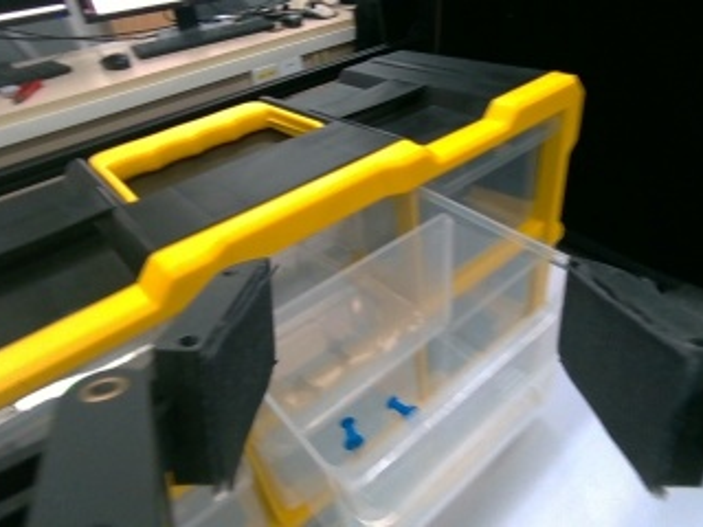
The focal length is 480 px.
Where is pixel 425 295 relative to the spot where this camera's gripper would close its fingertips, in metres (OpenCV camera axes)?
(0.022, 0.008, 0.118)

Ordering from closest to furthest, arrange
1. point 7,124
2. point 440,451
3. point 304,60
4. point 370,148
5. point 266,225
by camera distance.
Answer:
point 440,451 → point 266,225 → point 370,148 → point 7,124 → point 304,60

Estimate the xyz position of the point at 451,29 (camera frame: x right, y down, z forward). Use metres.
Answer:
(0.268, -0.624, 1.259)

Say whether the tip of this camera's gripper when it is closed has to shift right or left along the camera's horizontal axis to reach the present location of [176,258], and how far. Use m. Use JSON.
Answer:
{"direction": "left", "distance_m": 0.075}

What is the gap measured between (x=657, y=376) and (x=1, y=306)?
0.202 meters

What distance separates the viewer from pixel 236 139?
0.977 ft

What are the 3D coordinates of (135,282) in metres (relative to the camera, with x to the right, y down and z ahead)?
(-0.078, 0.007, 0.176)

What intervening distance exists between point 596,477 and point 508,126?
31.7 centimetres

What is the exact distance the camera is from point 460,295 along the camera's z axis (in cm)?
23.8

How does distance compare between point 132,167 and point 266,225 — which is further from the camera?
point 132,167

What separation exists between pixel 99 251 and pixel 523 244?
17.2cm

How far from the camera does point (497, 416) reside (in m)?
0.143

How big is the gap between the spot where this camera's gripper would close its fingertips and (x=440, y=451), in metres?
0.049

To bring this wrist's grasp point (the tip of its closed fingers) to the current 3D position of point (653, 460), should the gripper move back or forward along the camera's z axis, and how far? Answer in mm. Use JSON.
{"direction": "back", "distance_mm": 41}

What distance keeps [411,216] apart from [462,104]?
81 mm

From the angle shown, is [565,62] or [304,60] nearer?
[565,62]

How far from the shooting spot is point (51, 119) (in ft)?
3.819

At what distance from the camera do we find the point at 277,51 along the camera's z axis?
140.4 centimetres

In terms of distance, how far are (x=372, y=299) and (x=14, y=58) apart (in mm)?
1924

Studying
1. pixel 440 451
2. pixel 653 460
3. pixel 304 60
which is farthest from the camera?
pixel 304 60

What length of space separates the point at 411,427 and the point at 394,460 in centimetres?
1.0

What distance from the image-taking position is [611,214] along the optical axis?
1.263 meters

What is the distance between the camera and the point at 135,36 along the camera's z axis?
1.647m

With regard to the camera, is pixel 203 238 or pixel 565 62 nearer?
pixel 203 238

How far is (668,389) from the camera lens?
0.068 meters

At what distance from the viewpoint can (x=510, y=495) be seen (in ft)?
1.286

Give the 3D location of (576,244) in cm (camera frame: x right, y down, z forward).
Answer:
(67.6, -5.6, 140.3)
